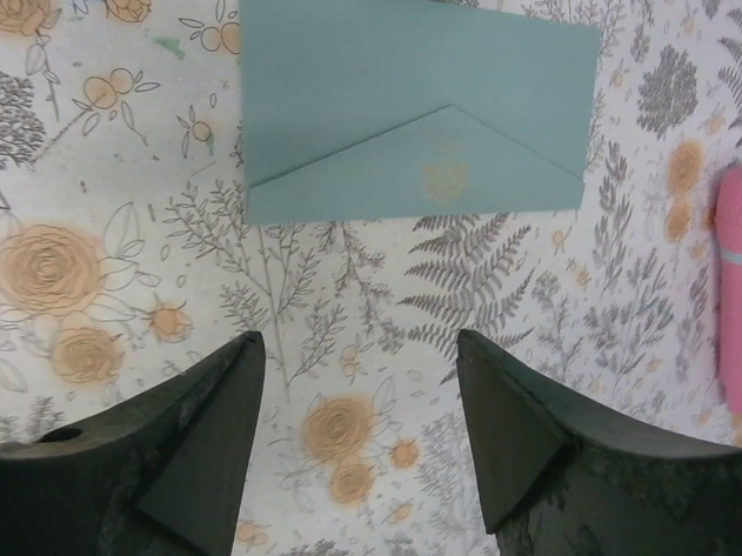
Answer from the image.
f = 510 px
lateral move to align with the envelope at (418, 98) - Right 0.030 metres
